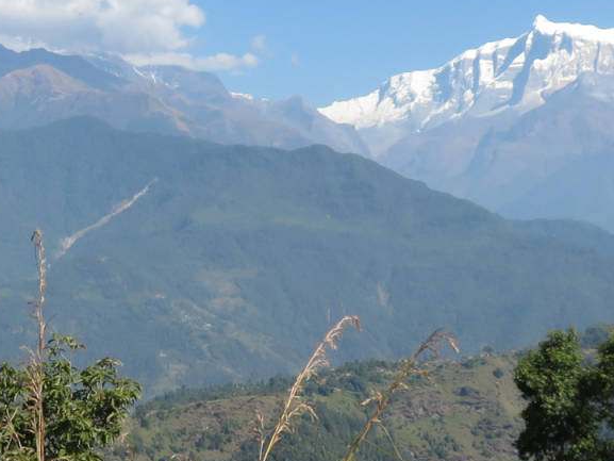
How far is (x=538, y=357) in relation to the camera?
32666mm

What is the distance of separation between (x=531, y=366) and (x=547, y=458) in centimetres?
321

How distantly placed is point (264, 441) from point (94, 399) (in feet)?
37.5

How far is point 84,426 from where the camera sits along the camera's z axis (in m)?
11.7

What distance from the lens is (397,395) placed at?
331 centimetres

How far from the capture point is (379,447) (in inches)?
144

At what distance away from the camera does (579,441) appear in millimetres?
30860

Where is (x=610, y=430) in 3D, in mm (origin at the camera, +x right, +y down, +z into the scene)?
(9237, 6493, 32132)

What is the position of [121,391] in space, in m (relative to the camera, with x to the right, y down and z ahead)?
(-2.94, 2.57, 14.43)

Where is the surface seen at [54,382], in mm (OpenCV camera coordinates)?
(-1211, 739, 4323)

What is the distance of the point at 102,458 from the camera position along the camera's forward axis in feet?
45.7

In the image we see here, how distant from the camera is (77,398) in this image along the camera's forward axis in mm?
12663

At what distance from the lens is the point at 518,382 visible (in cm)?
3211

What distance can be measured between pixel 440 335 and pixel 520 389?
30.4 metres

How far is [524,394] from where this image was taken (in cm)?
3310
